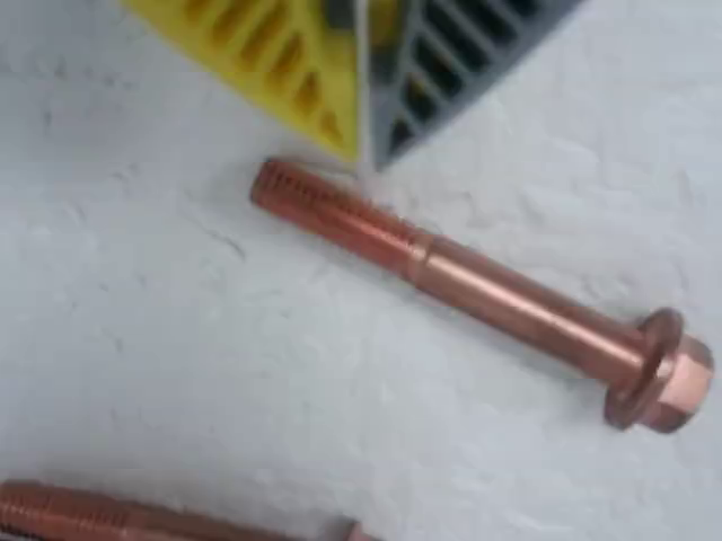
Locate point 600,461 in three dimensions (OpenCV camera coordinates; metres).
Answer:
(0.072, 0.057, 0.148)

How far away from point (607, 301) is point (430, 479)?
70mm

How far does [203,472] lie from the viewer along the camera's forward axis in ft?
0.480

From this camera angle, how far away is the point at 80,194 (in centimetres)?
14.4

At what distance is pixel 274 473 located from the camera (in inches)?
5.73

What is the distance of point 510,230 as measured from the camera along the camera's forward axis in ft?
0.468

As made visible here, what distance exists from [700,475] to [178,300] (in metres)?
0.157

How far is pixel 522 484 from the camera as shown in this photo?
0.144 metres

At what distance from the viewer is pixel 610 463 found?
0.484 ft

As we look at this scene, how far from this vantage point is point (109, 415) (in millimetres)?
145

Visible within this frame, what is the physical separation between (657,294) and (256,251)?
11.2 centimetres

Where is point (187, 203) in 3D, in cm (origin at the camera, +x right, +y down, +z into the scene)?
(-4.5, -1.7, 14.4)

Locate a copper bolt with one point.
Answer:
(474, 286)

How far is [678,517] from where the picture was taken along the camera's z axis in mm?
146
